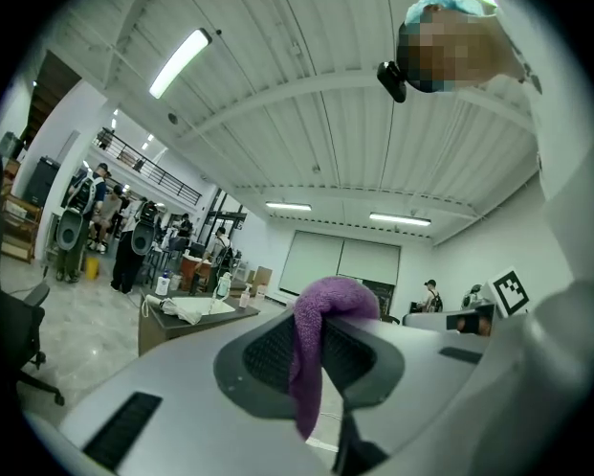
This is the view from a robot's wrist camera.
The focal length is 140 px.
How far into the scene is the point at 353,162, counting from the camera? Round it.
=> 193 centimetres, roughly.
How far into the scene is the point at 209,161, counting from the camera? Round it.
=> 272 centimetres, roughly.
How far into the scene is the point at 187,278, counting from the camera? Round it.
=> 264 centimetres, roughly.
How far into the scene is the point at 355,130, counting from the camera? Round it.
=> 143 centimetres, roughly.
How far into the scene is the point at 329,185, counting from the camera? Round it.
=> 266 centimetres, roughly.
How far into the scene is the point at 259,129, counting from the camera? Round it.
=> 176 centimetres, roughly.
